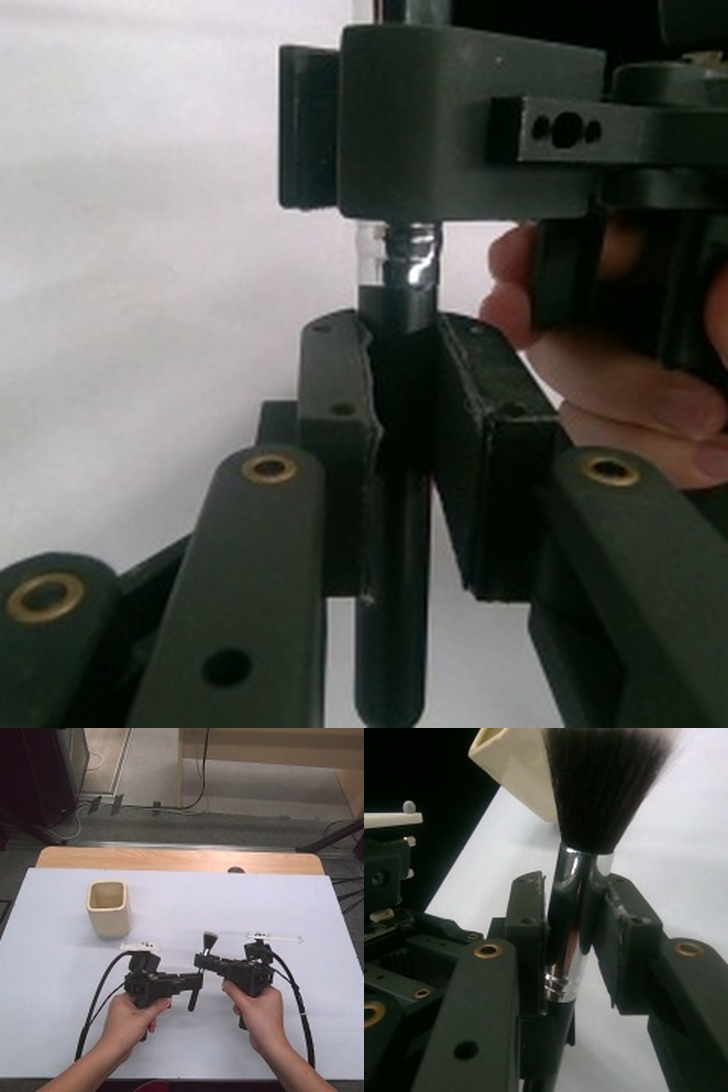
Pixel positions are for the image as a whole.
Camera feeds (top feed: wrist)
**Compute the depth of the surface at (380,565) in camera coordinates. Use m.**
The depth is 0.098 metres.

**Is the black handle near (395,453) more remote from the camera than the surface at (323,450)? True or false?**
true

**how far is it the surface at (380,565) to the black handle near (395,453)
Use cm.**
The distance is about 1.7 centimetres.

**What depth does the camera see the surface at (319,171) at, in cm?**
I'd say 8.3 centimetres.

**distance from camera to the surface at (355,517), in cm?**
About 7.8 centimetres from the camera.

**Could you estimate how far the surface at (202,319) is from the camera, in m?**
The depth is 0.203 metres.

